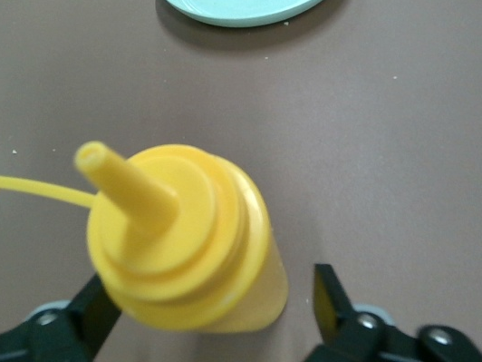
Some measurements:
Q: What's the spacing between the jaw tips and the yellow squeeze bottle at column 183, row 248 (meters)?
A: About 0.094 m straight-line.
